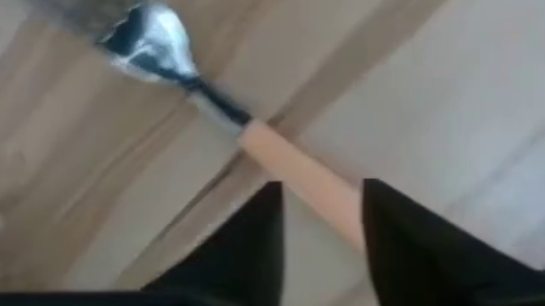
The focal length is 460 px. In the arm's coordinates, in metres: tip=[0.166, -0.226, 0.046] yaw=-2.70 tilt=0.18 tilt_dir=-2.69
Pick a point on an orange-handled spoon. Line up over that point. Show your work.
Orange-handled spoon: pixel (194, 85)
Spot straight below the gripper: (279, 119)
Offset right in the image: about -0.029 m
Offset up in the image: about 0.015 m
Image right, in the arm's axes = (cos(yaw), sin(yaw)) = (cos(-2.70), sin(-2.70)) = (-0.904, -0.427)
Image up, in the arm's axes = (-sin(yaw), cos(yaw)) = (0.427, -0.904)
Move = offset right * image right + offset up * image up = -0.029 * (-0.904, -0.427) + 0.015 * (0.427, -0.904) = (0.033, -0.001) m
Goal = tip + move = (0.166, -0.226) + (0.033, -0.001) = (0.199, -0.227) m
Distance to move = sqrt(0.033^2 + (-0.001)^2) = 0.033 m
Lined up to begin with (within 0.02 m)? 0.033 >= 0.02, so no
